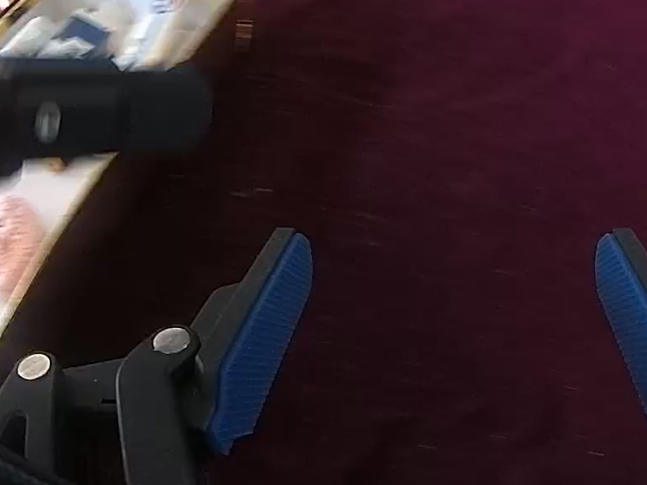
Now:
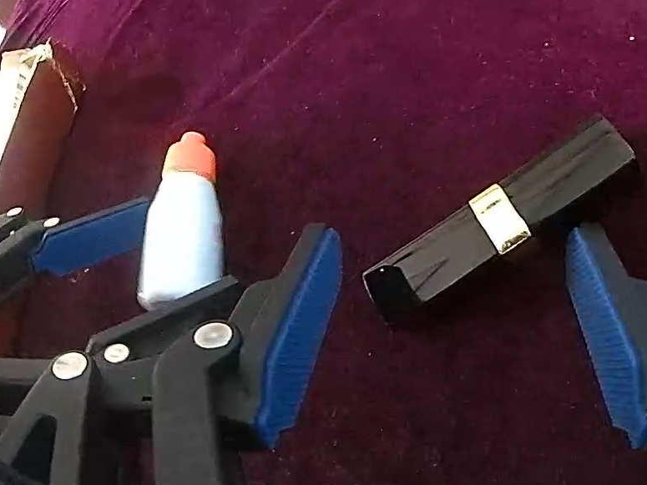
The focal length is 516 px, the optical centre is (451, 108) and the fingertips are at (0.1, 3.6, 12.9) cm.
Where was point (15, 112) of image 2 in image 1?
[201, 28]
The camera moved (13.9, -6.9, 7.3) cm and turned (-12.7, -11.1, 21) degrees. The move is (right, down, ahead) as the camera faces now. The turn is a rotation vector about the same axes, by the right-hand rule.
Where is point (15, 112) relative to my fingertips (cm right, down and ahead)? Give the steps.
Same point in image 1: (201, 28)
Lens distortion: too large to triangulate
Depth by eye ≈ 21.8 cm
Right of the camera ≈ -25.2 cm
Down from the camera ≈ 0.2 cm
From the fingertips = (right, down, depth) - fingertips = (-25.2, 0.2, 21.8) - (0.1, 3.6, 12.9) = (-25.3, -3.4, 8.9) cm
If I closed now, would that point be between the fingertips? no
